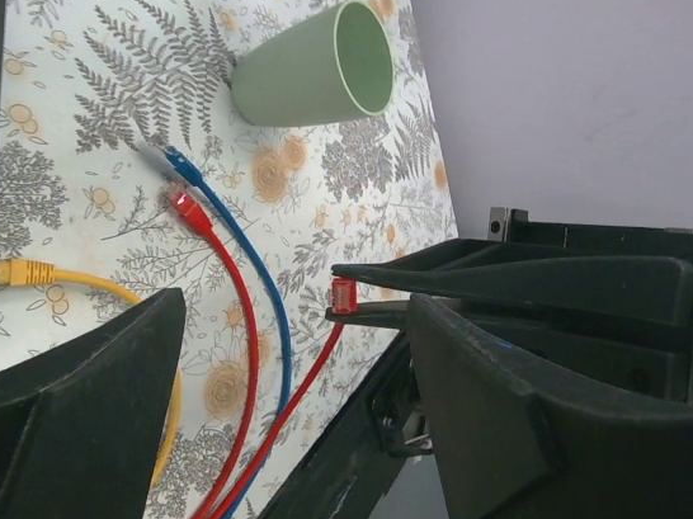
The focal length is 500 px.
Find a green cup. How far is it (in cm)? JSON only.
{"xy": [324, 71], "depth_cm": 31.1}
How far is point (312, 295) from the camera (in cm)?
45.1
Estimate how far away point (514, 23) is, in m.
0.63
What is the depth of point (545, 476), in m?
0.06
